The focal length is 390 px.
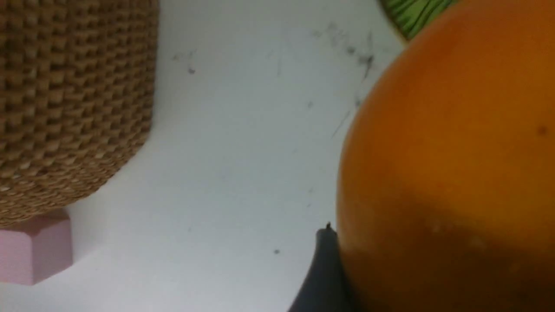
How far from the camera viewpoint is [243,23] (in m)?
0.23

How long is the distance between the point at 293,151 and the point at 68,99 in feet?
0.40

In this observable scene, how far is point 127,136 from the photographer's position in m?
0.23

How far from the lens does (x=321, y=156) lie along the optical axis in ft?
0.78

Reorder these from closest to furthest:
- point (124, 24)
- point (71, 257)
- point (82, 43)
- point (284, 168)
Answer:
point (82, 43), point (124, 24), point (284, 168), point (71, 257)

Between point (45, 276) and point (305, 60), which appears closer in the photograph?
point (305, 60)

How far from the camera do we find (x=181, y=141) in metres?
0.25

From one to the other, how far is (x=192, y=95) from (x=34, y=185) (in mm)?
101

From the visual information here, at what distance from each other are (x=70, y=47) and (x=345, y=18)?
5.64 inches

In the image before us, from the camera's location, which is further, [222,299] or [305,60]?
[222,299]

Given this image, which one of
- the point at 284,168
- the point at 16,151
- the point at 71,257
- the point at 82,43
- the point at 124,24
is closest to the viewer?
the point at 16,151

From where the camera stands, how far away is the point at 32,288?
0.985 ft

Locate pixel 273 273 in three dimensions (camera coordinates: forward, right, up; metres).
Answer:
(0.253, -0.008, -0.071)

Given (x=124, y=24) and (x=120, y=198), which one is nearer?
(x=124, y=24)

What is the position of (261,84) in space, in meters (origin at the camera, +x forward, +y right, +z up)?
(0.238, -0.015, 0.048)

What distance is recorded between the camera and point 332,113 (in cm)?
23.4

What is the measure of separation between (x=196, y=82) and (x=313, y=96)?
7.4 cm

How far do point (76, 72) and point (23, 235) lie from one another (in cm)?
12.9

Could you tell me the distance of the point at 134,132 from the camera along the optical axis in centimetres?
23.9

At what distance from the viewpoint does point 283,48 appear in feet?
0.76

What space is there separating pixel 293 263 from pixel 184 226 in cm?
7.6

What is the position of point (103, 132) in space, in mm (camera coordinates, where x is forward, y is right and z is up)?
(214, -99, 17)

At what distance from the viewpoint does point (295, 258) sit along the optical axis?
9.83 inches
